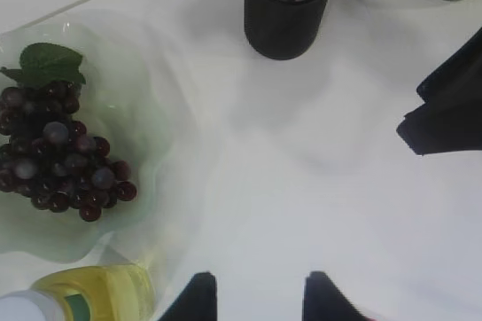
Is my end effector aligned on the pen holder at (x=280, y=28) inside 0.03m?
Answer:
No
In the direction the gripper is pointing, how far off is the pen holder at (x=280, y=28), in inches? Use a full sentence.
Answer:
The along-axis distance from the fingertips to the pen holder at (x=280, y=28) works out to 13.2in.
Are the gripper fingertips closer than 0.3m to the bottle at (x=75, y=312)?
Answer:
Yes
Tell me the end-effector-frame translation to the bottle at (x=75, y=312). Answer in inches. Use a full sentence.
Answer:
The TCP reaches the bottle at (x=75, y=312) after a tool-frame translation of 4.2in to the left, 3.5in down and 4.4in forward.
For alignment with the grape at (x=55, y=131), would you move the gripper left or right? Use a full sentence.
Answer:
Compared with the jaws, the grape at (x=55, y=131) is off to the left.
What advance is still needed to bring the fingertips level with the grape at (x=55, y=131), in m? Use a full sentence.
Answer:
Only counting the approach direction, the grape at (x=55, y=131) is forward of the fingertip plane by 0.250m.
